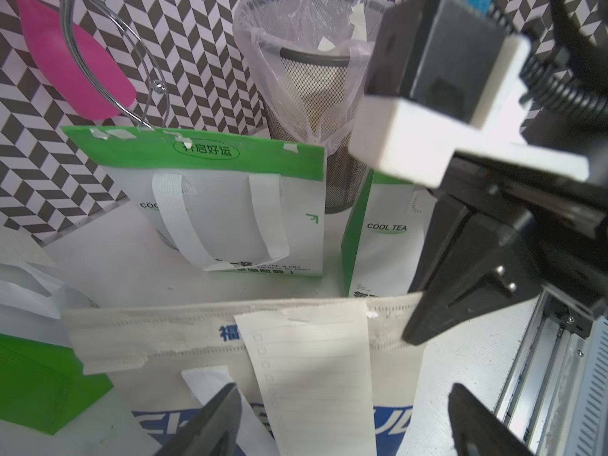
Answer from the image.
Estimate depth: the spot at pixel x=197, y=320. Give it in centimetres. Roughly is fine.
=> 15
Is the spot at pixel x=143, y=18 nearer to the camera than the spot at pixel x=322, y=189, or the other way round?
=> spot at pixel x=322, y=189
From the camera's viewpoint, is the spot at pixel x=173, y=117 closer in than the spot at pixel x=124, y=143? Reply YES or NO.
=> NO
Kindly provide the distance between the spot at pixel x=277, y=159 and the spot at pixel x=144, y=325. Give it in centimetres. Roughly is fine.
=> 15
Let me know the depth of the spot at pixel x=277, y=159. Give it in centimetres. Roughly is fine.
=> 22
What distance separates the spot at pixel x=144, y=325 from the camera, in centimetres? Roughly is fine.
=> 15
